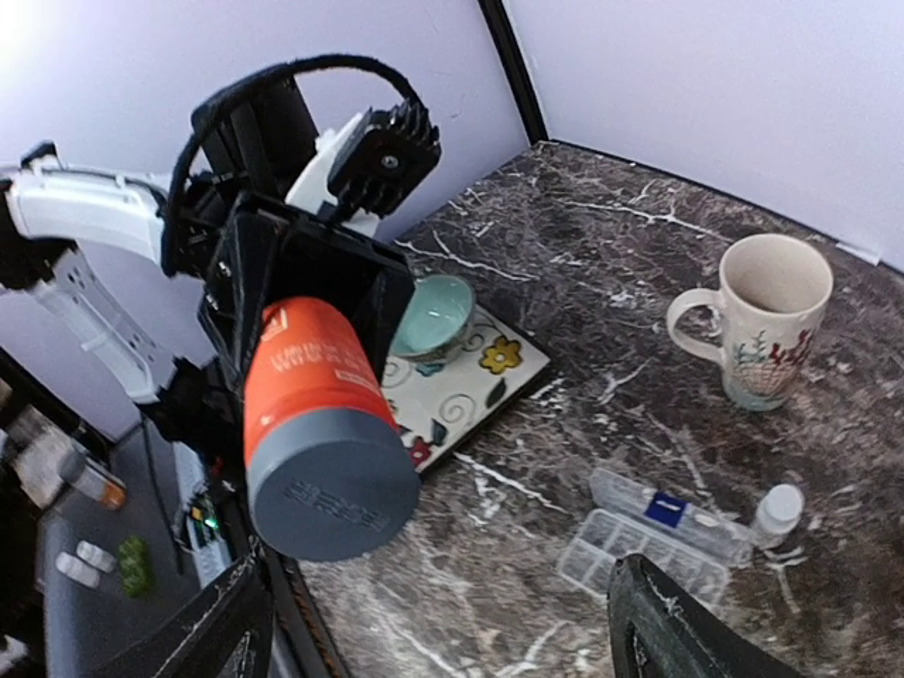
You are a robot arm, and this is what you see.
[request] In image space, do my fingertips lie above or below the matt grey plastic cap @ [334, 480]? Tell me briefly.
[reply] In the camera image, the fingertips are below the matt grey plastic cap @ [334, 480].
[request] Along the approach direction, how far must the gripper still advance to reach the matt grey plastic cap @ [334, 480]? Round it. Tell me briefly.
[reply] Around 0.04 metres forward.
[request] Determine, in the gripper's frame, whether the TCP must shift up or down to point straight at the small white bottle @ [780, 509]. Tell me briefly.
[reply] It's down in the gripper's frame.
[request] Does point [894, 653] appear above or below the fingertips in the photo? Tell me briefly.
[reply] In the photo, point [894, 653] is below the fingertips.
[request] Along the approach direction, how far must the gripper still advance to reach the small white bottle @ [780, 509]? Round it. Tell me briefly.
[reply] Around 0.13 metres forward.
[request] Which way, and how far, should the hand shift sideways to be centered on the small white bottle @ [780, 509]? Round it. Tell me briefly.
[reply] My estimate is 0.24 metres to the right.
